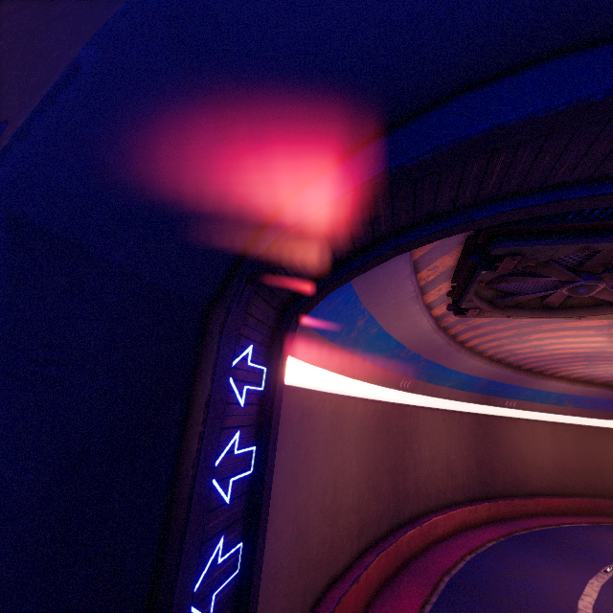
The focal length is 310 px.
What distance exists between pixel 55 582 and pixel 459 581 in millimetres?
18664

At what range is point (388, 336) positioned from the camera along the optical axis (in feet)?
42.3

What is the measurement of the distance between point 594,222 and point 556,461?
3325 centimetres

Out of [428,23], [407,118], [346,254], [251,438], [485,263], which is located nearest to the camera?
[428,23]

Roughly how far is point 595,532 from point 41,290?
3654 cm

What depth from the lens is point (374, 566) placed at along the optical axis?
12.7 m

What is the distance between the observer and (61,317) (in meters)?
2.41

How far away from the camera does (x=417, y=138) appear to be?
4.12m

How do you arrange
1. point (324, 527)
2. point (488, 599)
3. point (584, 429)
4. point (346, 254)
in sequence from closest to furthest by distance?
point (346, 254)
point (324, 527)
point (488, 599)
point (584, 429)

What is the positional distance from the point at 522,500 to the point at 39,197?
34.8 m

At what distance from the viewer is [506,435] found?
27.1 m

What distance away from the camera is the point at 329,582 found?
1054 cm

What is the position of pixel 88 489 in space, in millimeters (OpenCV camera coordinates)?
(-1868, 1572, 2627)

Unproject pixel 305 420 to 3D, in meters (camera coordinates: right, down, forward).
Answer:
(-0.04, 3.48, 9.33)

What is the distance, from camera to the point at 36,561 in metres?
2.26

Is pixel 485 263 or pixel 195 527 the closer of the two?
pixel 195 527

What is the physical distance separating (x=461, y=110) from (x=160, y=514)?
6.16 meters

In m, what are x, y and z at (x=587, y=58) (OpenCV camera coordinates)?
(3.45, -3.04, 3.77)

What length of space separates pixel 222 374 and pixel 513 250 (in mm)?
6333

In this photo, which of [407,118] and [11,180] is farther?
[407,118]

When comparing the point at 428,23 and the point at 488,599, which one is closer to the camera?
the point at 428,23

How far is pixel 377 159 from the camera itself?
13.8 feet

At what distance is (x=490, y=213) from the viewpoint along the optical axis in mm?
5668
